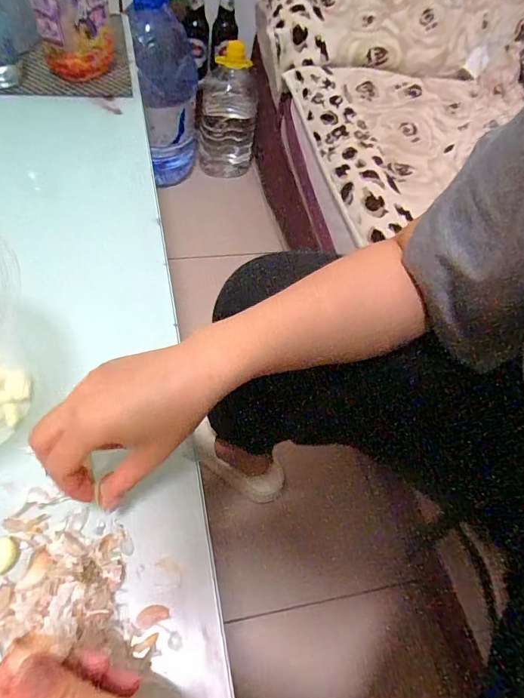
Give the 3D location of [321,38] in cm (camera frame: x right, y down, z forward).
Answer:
(11.9, -66.0, 92.1)

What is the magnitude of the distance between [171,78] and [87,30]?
600 mm

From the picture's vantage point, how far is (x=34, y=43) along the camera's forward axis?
58.3 centimetres

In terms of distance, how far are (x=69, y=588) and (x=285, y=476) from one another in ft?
1.883

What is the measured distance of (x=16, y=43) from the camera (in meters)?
0.557

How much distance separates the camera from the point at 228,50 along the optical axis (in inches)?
44.99

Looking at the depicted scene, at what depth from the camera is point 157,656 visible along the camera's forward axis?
259 millimetres

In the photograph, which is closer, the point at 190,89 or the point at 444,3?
the point at 444,3

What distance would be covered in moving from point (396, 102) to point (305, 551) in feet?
2.938

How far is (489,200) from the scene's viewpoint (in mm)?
280

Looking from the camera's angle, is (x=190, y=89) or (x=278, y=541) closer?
(x=278, y=541)

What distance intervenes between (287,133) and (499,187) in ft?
2.770

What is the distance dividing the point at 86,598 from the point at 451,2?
54.03 inches

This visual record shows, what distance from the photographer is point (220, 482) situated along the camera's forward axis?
75.8cm

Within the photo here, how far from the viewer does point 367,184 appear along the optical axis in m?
0.718

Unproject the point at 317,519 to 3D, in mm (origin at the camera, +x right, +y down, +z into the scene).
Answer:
(97, 316, 784)

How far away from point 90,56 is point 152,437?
0.627 meters

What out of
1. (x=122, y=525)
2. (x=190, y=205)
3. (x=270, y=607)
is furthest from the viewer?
(x=190, y=205)

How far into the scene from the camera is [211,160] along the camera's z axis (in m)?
1.260

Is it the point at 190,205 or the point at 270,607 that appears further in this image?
the point at 190,205

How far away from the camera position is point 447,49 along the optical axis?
1013mm

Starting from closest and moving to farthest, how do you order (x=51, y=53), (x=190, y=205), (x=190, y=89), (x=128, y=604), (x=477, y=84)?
(x=128, y=604)
(x=51, y=53)
(x=477, y=84)
(x=190, y=89)
(x=190, y=205)

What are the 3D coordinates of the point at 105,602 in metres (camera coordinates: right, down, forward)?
(-0.104, 0.167, 0.263)
